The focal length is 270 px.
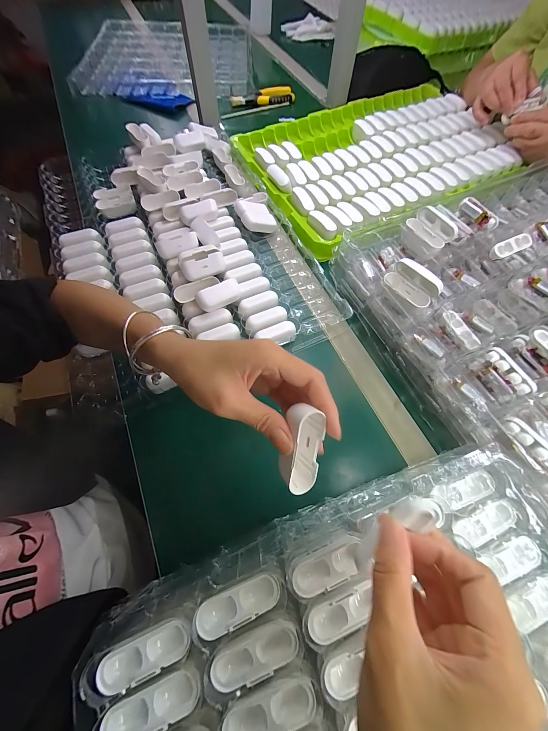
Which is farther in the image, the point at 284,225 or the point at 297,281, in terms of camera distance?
the point at 284,225

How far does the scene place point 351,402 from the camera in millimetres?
380

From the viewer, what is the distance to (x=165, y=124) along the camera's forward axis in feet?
2.213

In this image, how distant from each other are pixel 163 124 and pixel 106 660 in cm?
96.7

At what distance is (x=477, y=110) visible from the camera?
0.550 m

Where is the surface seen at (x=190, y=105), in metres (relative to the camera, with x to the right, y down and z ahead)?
(-0.219, -0.678, 0.704)

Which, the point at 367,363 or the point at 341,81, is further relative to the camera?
the point at 341,81

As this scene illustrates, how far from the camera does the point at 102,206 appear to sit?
0.484 m

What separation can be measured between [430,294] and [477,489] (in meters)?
0.222

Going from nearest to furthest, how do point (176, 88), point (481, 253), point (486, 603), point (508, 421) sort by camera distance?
1. point (486, 603)
2. point (508, 421)
3. point (481, 253)
4. point (176, 88)

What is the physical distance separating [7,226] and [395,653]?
1308 millimetres

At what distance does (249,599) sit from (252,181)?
2.135ft

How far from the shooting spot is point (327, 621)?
0.209 metres

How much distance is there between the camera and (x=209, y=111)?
756mm

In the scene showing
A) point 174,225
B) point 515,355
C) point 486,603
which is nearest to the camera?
point 486,603

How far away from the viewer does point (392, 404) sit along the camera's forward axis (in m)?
0.361

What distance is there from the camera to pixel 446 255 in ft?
1.324

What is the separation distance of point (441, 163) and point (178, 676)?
81.9 cm

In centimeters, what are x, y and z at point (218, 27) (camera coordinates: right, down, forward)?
(-19.1, -115.0, 91.8)

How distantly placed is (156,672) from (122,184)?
0.677m

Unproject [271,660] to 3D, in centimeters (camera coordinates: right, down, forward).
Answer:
(-0.2, 21.9, 20.0)

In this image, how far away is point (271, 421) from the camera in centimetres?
19.6
